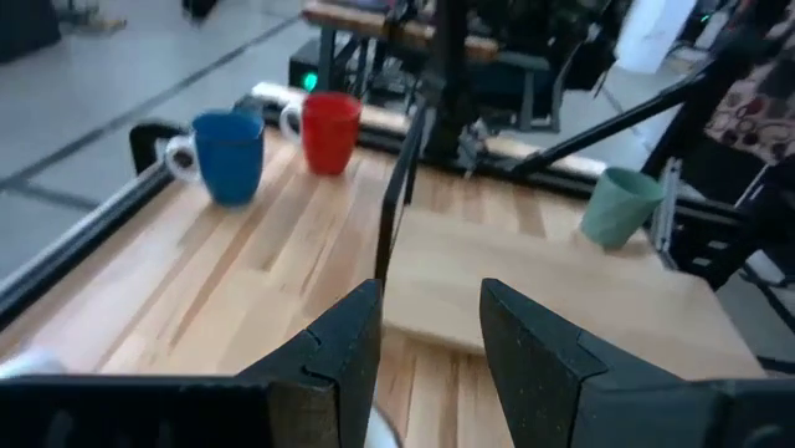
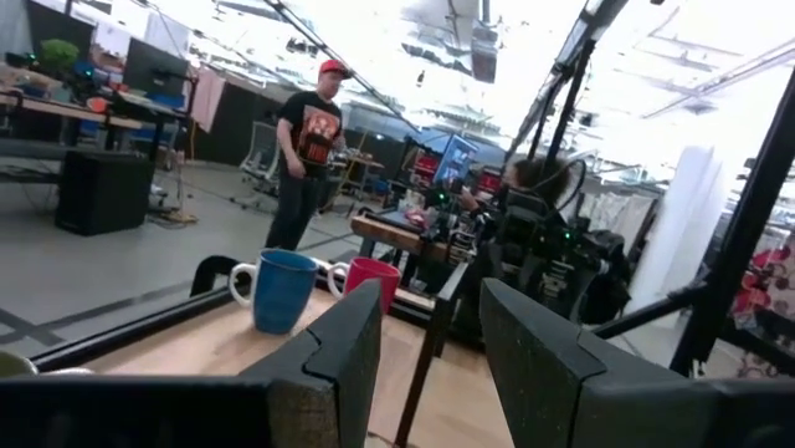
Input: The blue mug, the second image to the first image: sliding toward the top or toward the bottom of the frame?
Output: toward the top
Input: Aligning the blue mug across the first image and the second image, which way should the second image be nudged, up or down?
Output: up
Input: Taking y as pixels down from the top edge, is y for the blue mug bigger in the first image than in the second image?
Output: no
